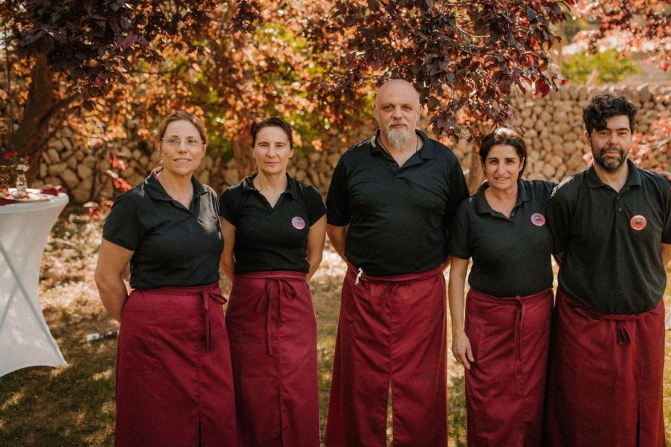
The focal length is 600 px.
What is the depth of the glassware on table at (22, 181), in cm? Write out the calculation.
Endpoints: (22, 163), (21, 198)
True span ≈ 24.3 cm
Apparent span = √((22 − 21)² + (198 − 163)²) = 35 px
Depth = focal length × true span / apparent span = 600 × 24.3 / 35 = 416.6 cm
